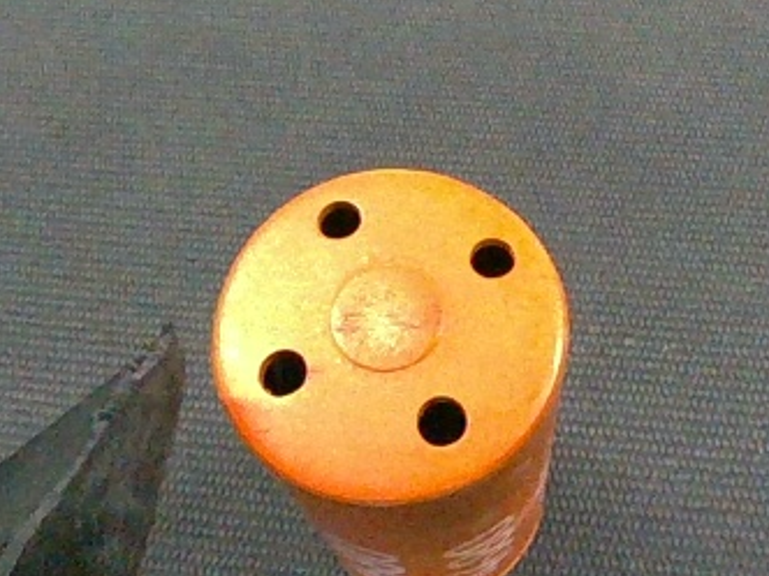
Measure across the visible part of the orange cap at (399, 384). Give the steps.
Real size ~ 4.1 cm
Edges: (213, 354), (552, 409)
Size in the image = sqrt((552 - 213)**2 + (409 - 354)**2) = 343 px
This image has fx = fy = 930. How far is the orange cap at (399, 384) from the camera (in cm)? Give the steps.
Depth = focal length * real size / size in the image = 930 * 4.1 / 343 = 11.1 cm
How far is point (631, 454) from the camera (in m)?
0.18
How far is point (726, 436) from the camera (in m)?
0.19
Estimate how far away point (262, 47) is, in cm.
25.3
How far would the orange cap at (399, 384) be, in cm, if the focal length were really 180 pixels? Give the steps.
Depth = focal length * real size / size in the image = 180 * 4.1 / 343 = 2.2 cm
